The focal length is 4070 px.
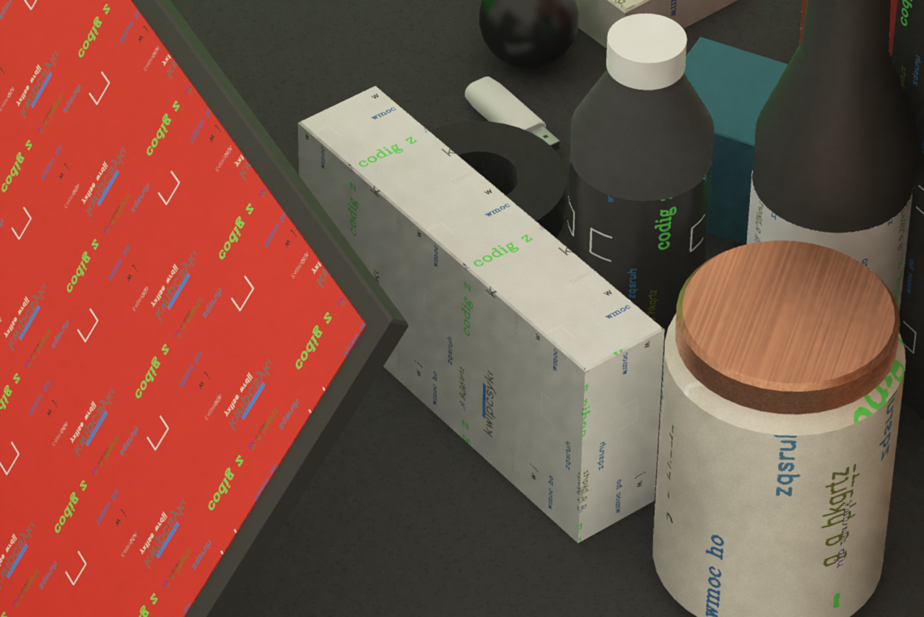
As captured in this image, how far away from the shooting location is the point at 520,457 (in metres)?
1.548

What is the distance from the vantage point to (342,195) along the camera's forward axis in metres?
1.577

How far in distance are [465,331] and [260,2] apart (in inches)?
11.57

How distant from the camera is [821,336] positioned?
1436 millimetres

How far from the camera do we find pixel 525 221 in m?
1.539

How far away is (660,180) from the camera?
155.1 cm

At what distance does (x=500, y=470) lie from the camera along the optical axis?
156.6 cm

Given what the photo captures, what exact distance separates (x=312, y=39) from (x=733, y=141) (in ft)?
0.731

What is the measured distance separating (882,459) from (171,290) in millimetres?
262

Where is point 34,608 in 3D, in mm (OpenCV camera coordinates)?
(-154, 108, 1465)

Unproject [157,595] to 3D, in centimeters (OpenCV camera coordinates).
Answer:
(-10.6, 10.0, 141.3)

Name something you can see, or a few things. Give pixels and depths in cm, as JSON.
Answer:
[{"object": "box", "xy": [494, 316], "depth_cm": 151.8}, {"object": "jar", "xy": [777, 433], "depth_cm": 142.8}]

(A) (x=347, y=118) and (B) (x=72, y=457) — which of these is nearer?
(B) (x=72, y=457)

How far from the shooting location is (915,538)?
60.78 inches

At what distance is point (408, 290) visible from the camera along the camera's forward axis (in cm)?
156.5

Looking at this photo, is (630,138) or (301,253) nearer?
(301,253)

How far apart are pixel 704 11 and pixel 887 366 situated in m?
0.371
